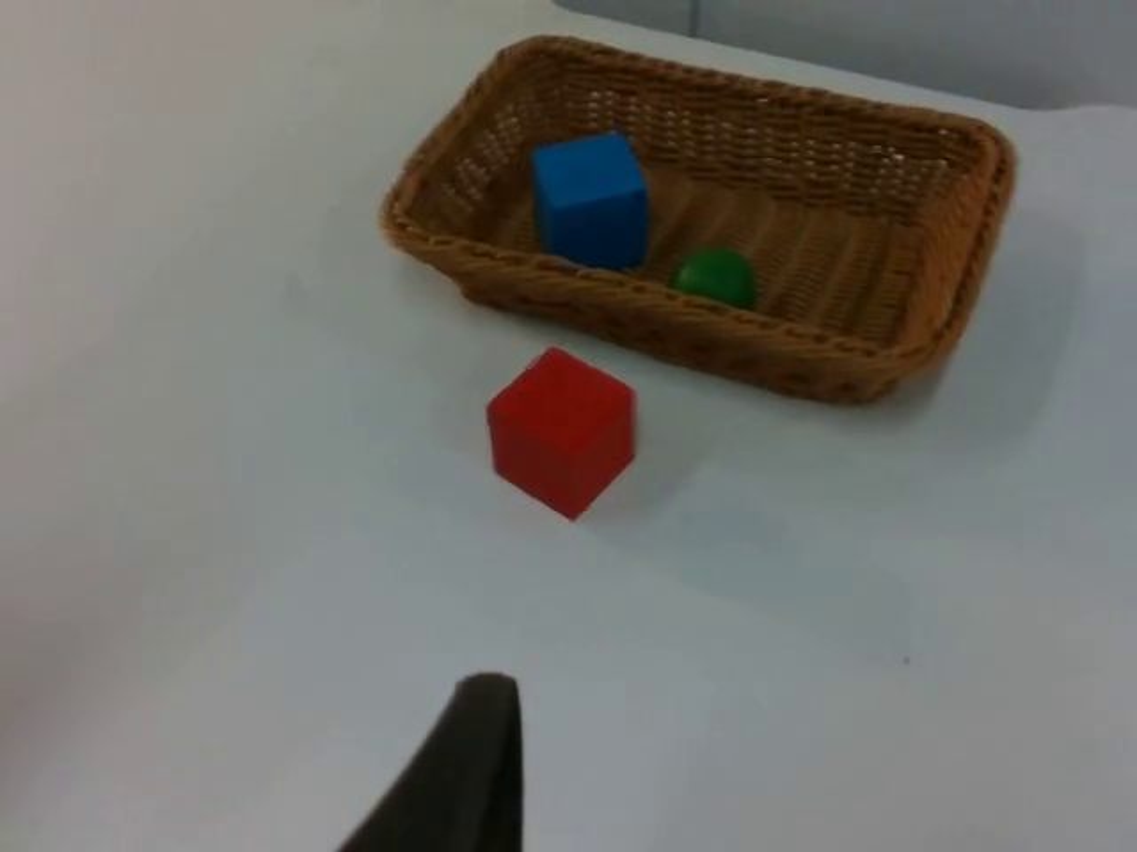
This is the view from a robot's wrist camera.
What's the as-the-crow-flies distance from the red cube at x=562, y=425 to the green ball at x=716, y=274? Give it in inches. Leave out the unit.
4.7
What depth does the camera see the green ball at x=716, y=274 at? Give it in inches. Leave out the unit.
20.5
will need to grip the red cube at x=562, y=425, how wide is it
Give it in inches. Leave out the unit.
2.7
Who is nearer to the camera, the blue cube at x=590, y=187 or the red cube at x=562, y=425?
red cube
